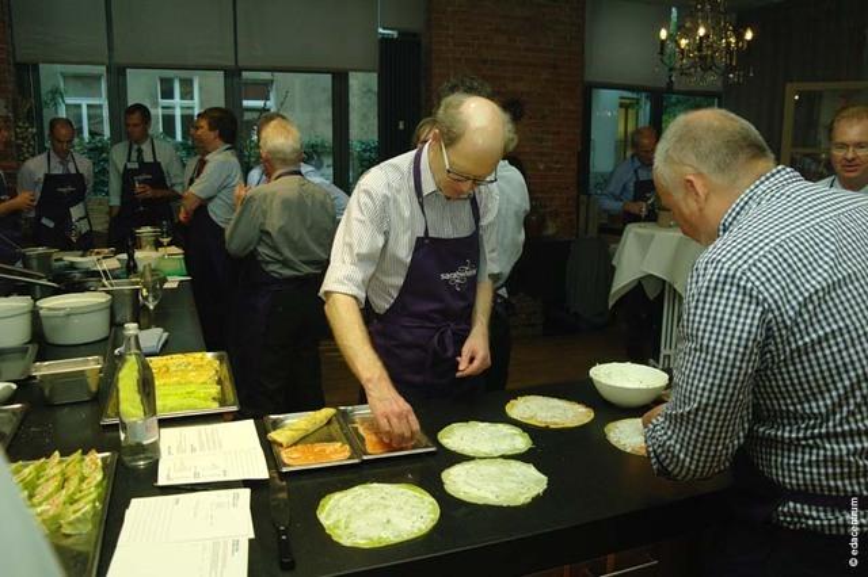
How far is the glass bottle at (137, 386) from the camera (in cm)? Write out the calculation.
Edges: (128, 322), (142, 467)
Actual span ≈ 29.5 cm
Span in the image = √((142 − 128)² + (467 − 322)²) = 146 px
Focal length ≈ 650 px
Depth = focal length × actual span / span in the image = 650 × 29.5 / 146 = 131.3 cm
